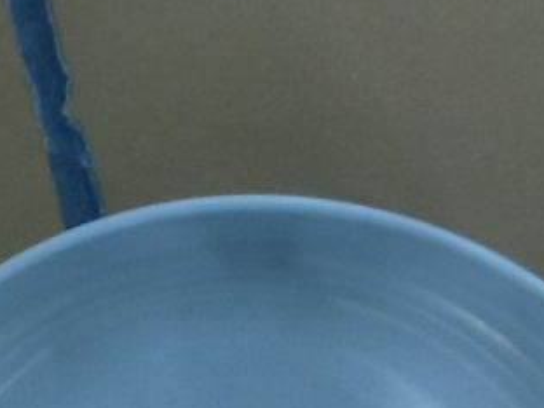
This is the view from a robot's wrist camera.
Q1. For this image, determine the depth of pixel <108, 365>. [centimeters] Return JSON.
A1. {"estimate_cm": 17.4}

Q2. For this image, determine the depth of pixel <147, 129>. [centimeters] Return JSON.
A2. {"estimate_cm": 18.1}

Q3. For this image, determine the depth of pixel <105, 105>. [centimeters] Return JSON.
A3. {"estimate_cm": 18.0}

